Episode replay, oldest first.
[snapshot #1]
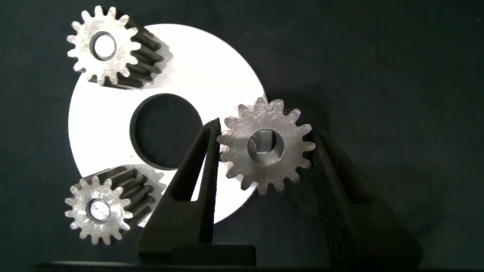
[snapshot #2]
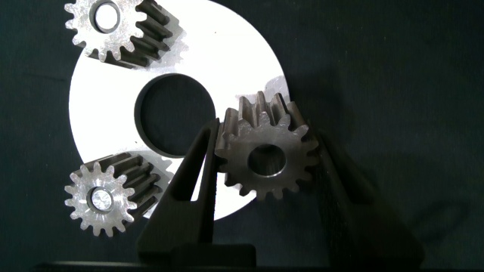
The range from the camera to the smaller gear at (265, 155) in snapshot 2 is 110 mm.
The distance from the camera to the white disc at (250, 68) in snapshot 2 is 139 mm.
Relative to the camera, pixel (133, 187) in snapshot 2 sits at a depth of 129 mm.
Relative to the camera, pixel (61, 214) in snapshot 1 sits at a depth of 182 mm.
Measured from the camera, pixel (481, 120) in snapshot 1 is 154 mm away.
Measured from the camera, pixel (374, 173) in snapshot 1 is 162 mm away.
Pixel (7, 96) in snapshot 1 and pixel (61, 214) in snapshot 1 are 93 mm apart.
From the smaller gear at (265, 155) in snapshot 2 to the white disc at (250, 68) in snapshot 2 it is 55 mm.
